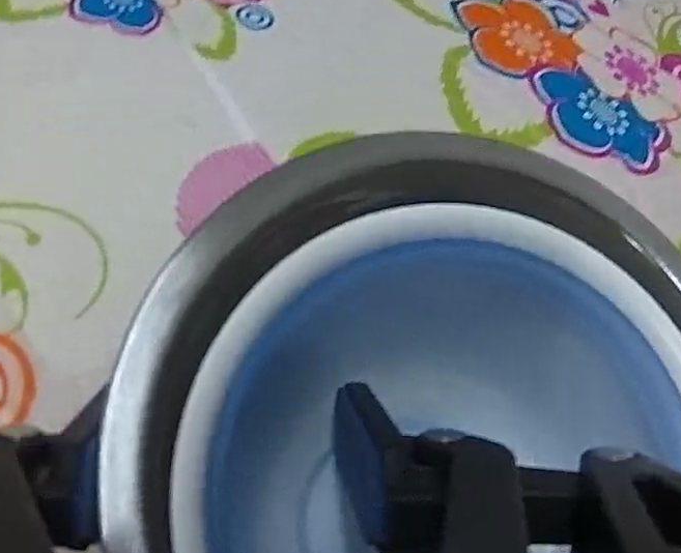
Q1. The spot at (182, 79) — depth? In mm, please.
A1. around 267 millimetres

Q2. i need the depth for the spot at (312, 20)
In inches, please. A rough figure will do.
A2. around 12 inches

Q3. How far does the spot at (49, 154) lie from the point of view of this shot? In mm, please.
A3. around 231 millimetres

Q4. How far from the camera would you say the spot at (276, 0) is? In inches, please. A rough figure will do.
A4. around 12 inches

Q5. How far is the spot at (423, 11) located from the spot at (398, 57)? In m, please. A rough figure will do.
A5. around 0.04 metres

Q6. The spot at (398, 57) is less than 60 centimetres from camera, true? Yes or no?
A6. yes

